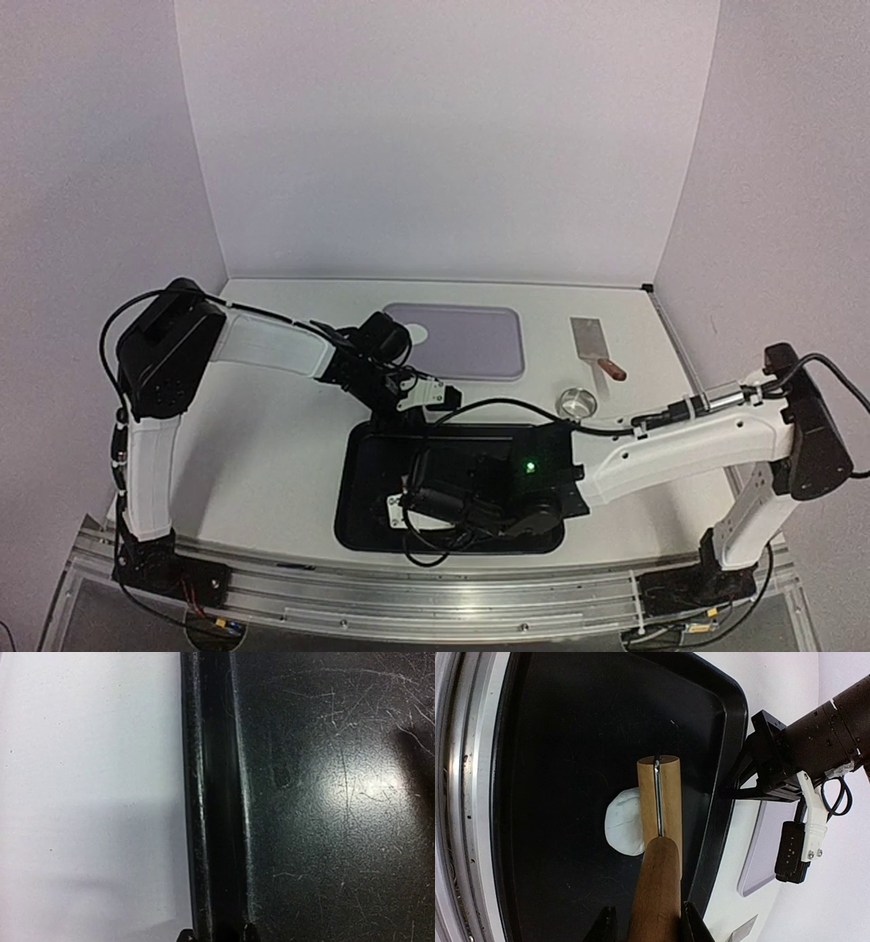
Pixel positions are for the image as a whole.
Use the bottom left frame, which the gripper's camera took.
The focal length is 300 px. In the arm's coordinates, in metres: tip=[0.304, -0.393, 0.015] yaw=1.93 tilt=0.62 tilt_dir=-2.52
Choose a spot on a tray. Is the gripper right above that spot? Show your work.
Tray: pixel (208, 754)
Spot straight below the gripper: (220, 933)
Gap right in the picture ≈ -0.001 m
Gap up in the picture ≈ 0.061 m
Picture right, in the arm's axes = (cos(yaw), sin(yaw)) = (cos(1.93), sin(1.93)) = (-0.352, 0.936)
Picture up, in the arm's axes = (-sin(yaw), cos(yaw)) = (-0.936, -0.352)
Move = gap right × picture right + gap up × picture up = -0.001 × (-0.352, 0.936) + 0.061 × (-0.936, -0.352) = (-0.057, -0.022) m
Target = tip + move = (0.304, -0.393) + (-0.057, -0.022) = (0.247, -0.415) m
Distance to move = √((-0.057)² + (-0.022)²) = 0.061 m
Lined up (within 0.02 m)? 0.061 ≥ 0.02, so no
